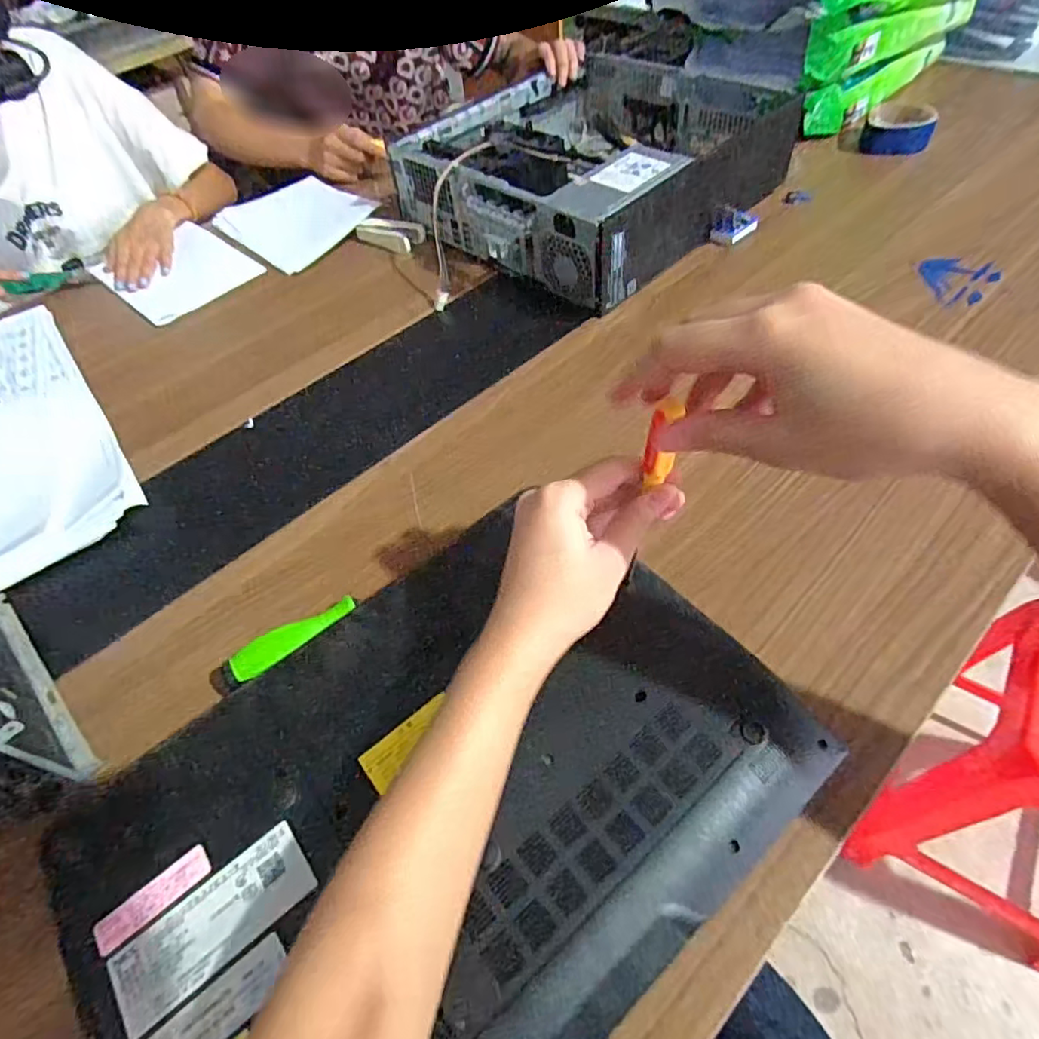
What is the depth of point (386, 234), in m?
0.752
